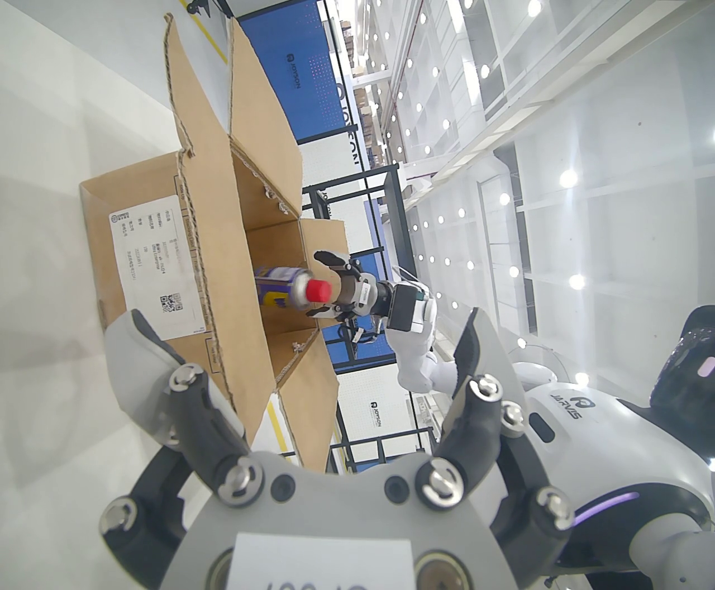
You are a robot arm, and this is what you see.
> please estimate depth for the point at 465,441
0.068 m.
> Find the depth of the point at 229,184.
0.170 m.
> Distance of the point at 406,143 from the lens?
6.283 m.
> Which is nearer to the camera, would you say: the point at 216,436 or the point at 518,18?
The point at 216,436.
> How far apart are the point at 71,143 and the point at 465,441 in real space, point to point?
0.393 m.
> Compare the point at 71,143 with the point at 54,308: which one is closer to the camera?
The point at 54,308.
